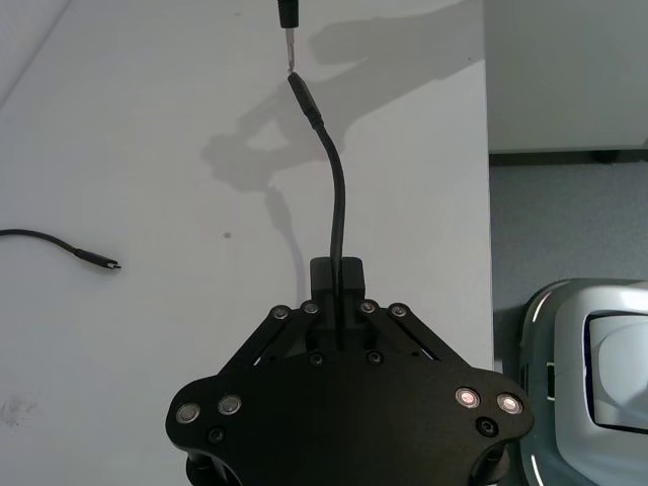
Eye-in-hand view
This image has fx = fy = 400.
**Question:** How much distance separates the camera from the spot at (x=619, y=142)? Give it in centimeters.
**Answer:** 81.0 cm

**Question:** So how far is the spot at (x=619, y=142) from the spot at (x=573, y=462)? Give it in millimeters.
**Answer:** 623 mm

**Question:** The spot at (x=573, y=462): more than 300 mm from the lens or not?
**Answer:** yes

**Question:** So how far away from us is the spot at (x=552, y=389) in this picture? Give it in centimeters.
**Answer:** 68.9 cm

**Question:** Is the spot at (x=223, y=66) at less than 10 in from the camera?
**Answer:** no

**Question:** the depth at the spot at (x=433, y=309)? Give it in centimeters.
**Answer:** 26.0 cm

